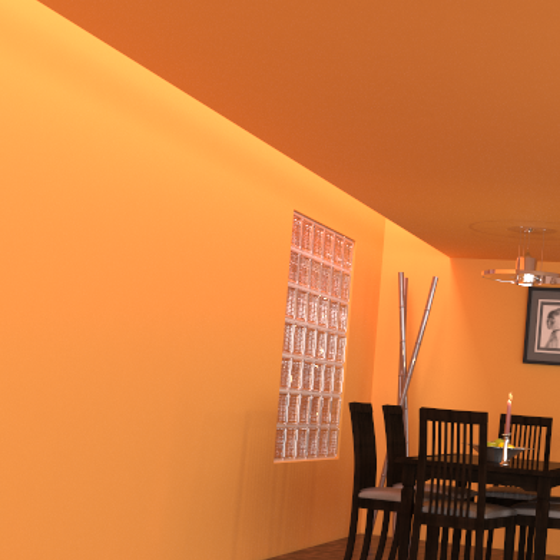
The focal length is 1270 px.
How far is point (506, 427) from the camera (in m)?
5.605
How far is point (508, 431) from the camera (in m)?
6.146
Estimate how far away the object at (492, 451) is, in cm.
590.0
